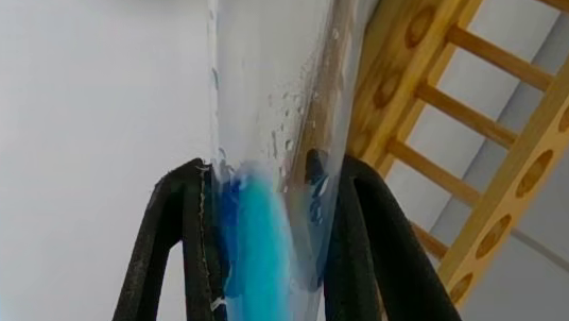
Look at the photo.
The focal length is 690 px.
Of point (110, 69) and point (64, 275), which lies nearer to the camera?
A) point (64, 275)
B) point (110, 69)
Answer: B)
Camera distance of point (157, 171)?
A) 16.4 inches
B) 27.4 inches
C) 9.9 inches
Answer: C)
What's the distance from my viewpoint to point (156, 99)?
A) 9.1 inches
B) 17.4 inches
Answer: A)
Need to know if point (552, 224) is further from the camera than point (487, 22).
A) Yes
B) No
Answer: A)
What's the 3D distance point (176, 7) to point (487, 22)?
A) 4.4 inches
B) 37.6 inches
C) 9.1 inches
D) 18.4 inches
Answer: C)
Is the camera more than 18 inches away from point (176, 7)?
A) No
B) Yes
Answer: A)
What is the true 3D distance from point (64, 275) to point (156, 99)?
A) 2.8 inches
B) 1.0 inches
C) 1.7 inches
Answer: A)
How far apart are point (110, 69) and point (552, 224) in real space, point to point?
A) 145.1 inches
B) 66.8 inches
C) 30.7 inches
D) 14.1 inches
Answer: D)
